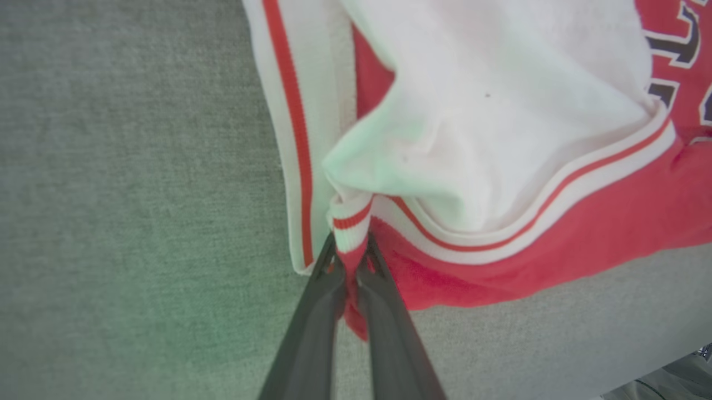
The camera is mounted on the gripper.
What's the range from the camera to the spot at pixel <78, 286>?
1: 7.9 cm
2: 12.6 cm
1
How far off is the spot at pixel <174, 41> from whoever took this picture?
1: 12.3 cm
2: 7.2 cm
2
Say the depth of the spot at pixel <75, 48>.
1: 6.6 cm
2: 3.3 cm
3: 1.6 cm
1
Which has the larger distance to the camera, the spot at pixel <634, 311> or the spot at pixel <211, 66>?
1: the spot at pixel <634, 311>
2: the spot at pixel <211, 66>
1
